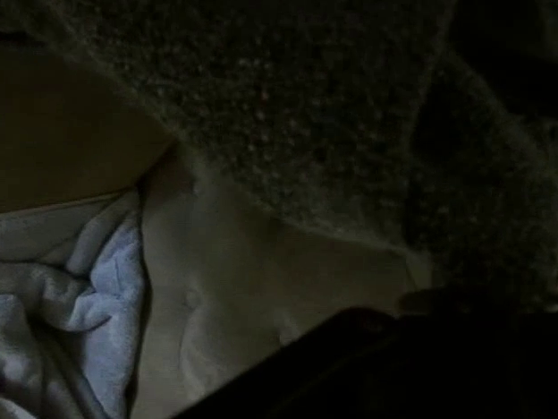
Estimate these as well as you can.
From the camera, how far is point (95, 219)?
795mm
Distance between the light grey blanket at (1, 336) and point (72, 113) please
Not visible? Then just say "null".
260mm
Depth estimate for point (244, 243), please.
736mm
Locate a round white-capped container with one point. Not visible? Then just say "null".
null
